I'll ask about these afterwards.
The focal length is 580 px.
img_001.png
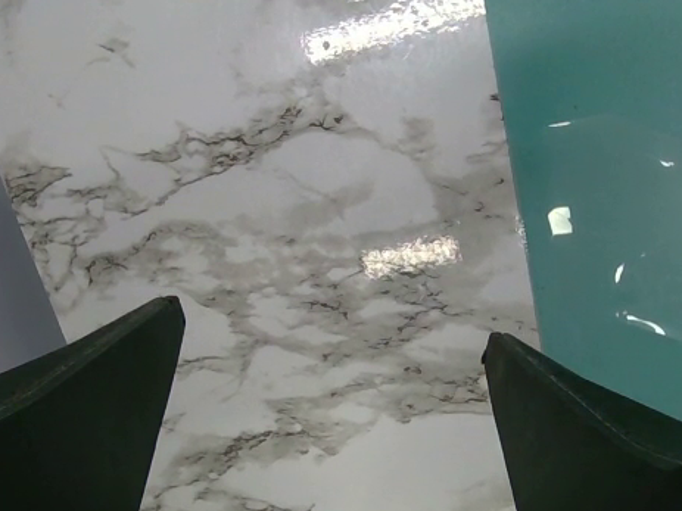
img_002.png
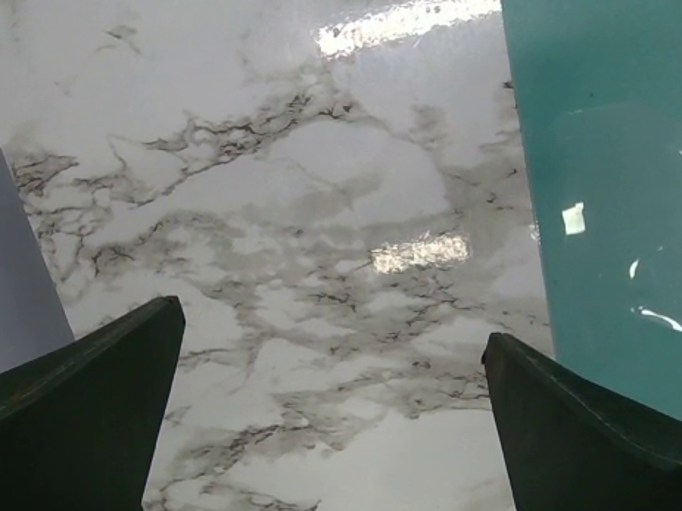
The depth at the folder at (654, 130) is 22 cm.
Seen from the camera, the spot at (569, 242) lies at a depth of 24 cm.
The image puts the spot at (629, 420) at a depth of 9 cm.
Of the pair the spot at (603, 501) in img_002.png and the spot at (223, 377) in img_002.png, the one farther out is the spot at (223, 377) in img_002.png.
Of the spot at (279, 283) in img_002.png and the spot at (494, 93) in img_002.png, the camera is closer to the spot at (494, 93) in img_002.png.
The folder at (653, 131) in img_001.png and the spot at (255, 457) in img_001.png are 26 cm apart.
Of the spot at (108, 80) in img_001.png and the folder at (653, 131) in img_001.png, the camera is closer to the folder at (653, 131) in img_001.png.
